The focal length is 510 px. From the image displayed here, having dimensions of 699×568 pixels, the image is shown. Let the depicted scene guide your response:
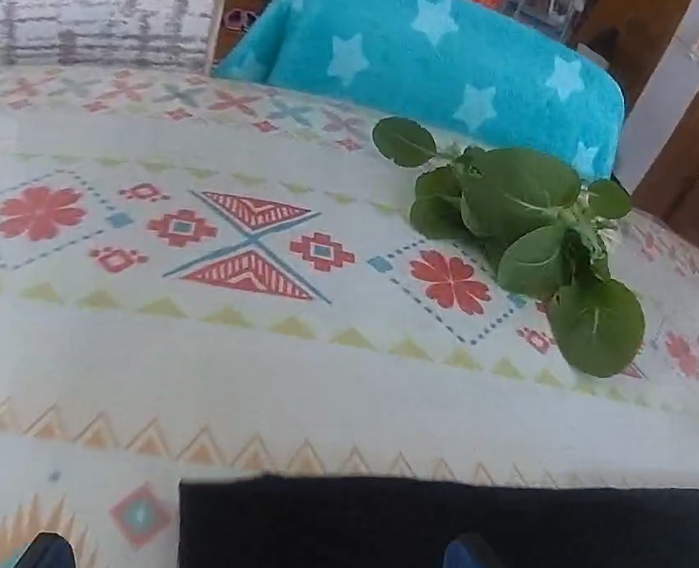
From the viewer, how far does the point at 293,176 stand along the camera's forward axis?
1.118 feet

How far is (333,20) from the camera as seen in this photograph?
1.696ft

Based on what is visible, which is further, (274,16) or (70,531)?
(274,16)

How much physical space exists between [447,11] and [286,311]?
0.45 m

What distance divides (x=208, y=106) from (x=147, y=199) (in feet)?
0.47

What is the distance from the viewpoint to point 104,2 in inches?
17.38

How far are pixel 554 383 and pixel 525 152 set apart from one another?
139 mm

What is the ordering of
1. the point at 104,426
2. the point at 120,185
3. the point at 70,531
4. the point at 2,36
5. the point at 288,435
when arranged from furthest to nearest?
the point at 2,36 → the point at 120,185 → the point at 288,435 → the point at 104,426 → the point at 70,531

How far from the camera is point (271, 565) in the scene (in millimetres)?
146

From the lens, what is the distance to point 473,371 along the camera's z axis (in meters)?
0.26

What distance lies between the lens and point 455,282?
0.31 m

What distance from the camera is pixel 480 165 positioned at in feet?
1.03

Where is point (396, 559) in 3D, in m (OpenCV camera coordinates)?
(0.020, 0.097, 0.162)

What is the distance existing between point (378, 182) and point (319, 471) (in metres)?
0.23

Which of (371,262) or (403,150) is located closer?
(371,262)

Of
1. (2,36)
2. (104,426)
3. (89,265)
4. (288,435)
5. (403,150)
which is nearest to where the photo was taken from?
(104,426)

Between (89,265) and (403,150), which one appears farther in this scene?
(403,150)

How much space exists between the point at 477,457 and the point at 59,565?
7.49 inches

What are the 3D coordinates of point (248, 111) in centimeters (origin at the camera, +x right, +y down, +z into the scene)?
(-7.7, -14.5, 39.8)

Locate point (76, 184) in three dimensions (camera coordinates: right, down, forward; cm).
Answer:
(-16.1, -6.8, 27.5)

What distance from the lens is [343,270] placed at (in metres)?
0.29

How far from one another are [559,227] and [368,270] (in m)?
0.14

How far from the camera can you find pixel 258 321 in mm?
239
